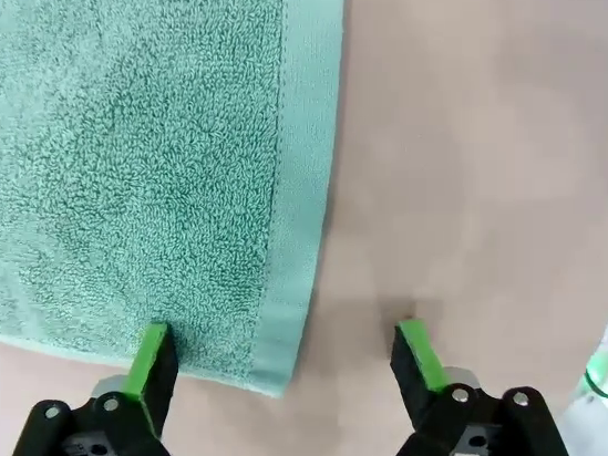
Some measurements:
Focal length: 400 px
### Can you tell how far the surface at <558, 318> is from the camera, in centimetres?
14.8 centimetres

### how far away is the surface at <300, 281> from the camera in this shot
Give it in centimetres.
13.7 centimetres

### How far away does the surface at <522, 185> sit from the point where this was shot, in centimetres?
12.7 centimetres

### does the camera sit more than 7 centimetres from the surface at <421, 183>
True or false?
True

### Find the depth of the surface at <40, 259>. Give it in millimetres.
133 millimetres

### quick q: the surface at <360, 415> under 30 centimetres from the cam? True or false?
True

